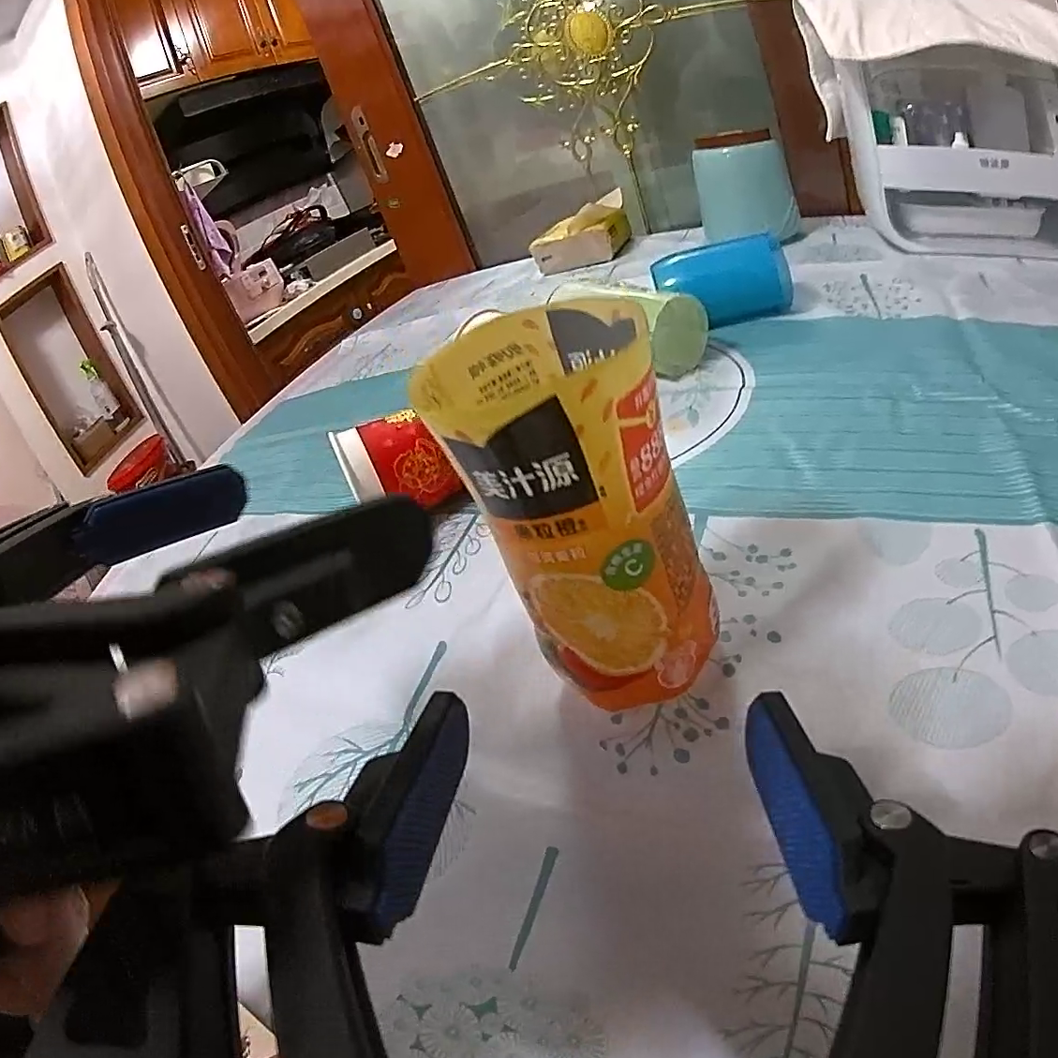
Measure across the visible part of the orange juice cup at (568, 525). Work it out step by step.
True span ≈ 13.2 cm
Edges: (517, 313), (613, 710)
Apparent span = sqrt((613 - 517)^2 + (710 - 313)^2) = 408 px
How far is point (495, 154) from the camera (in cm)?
72.4
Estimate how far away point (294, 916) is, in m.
0.05
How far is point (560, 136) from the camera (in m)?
0.69
